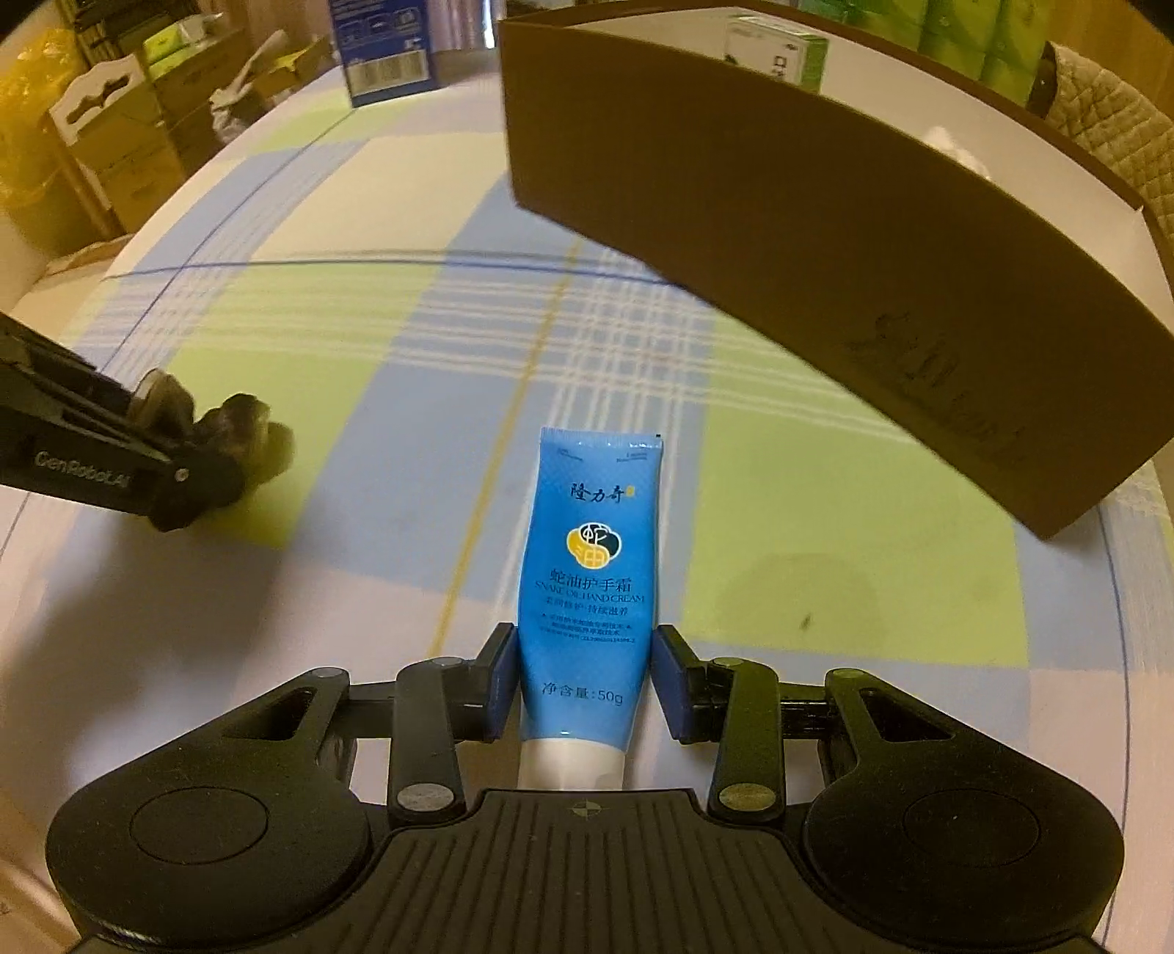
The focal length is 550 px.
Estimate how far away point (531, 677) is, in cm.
13.5
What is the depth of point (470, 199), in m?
0.30
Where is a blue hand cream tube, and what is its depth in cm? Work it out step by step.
Location: (588, 564)
Endpoints: (519, 607), (653, 616)
Size in pixels = sqrt((653 - 519)^2 + (616 - 607)^2) = 134 px
Real size ≈ 3.7 cm
Depth = focal length * real size / size in pixels = 550 * 3.7 / 134 = 15.2 cm
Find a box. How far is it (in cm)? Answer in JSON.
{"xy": [385, 61], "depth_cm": 36.5}
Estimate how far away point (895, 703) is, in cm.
7.6
